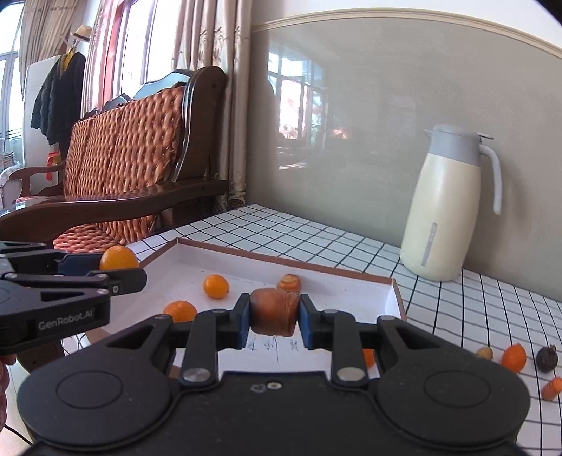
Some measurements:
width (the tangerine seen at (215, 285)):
3.5 cm
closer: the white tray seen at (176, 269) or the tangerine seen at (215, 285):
the tangerine
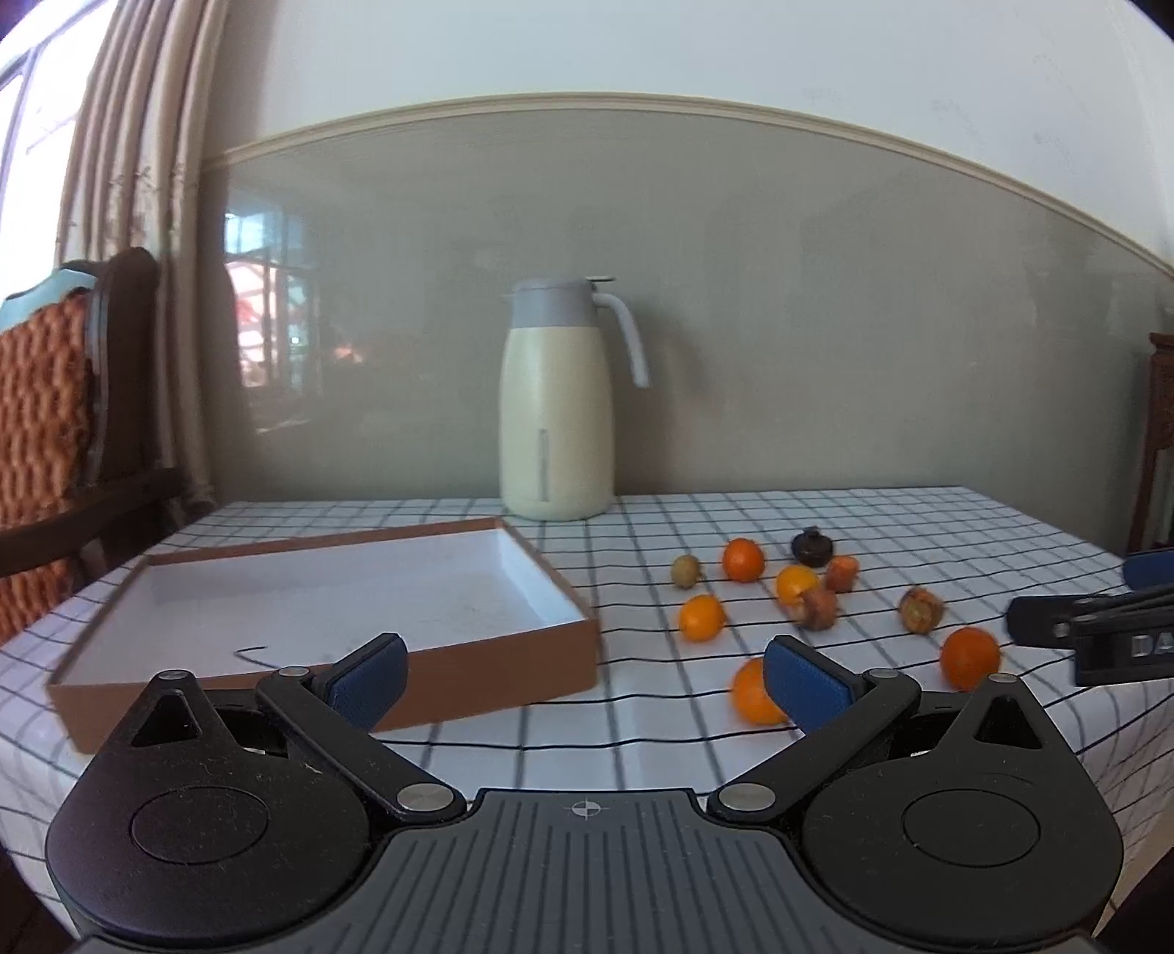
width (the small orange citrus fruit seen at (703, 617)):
3.3 cm
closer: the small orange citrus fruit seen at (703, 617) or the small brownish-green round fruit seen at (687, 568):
the small orange citrus fruit
